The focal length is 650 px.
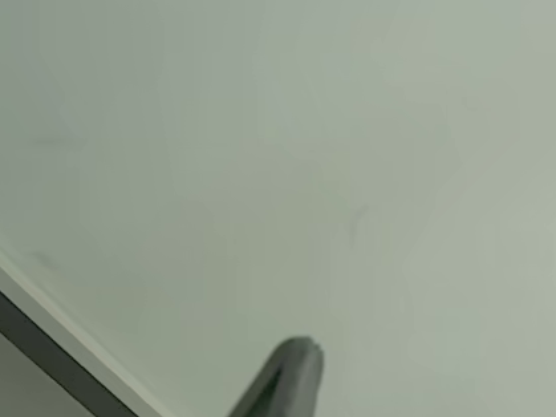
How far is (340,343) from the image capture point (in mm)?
651

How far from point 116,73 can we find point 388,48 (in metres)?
0.228

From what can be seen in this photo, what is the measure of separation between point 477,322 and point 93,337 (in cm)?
39.3

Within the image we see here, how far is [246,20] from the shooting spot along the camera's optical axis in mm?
563

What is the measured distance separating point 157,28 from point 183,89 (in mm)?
50

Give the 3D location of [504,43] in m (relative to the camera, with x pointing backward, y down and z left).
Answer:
(-0.520, -0.135, -0.182)

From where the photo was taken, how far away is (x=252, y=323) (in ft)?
2.186

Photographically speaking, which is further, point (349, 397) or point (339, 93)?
point (349, 397)

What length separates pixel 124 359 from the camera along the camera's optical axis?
0.716 metres

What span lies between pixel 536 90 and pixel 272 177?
0.241m

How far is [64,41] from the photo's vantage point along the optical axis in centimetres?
60.4

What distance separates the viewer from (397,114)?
560 mm

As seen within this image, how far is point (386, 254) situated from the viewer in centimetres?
60.7

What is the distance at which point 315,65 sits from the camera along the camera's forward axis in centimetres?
56.2

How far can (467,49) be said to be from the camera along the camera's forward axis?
52.8 centimetres

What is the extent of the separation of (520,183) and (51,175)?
16.63 inches

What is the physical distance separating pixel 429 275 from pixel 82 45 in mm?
352

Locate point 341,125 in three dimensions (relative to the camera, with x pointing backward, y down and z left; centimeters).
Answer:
(-57.4, -7.1, -5.6)

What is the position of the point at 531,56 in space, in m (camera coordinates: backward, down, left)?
(-0.518, -0.126, -0.204)

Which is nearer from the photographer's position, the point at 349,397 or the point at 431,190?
the point at 431,190
